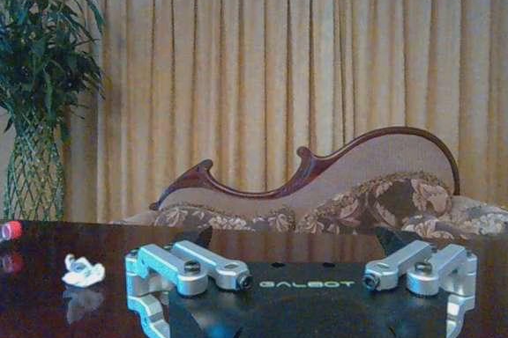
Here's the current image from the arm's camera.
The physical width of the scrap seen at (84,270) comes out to 5 centimetres.
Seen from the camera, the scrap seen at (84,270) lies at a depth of 46 centimetres.
